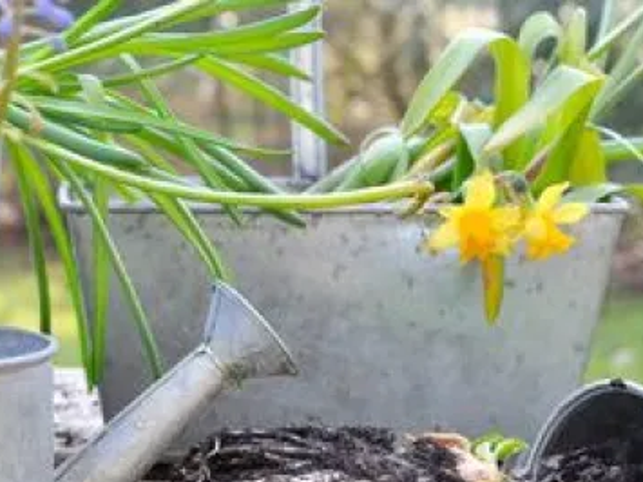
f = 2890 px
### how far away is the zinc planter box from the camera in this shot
1.23m.

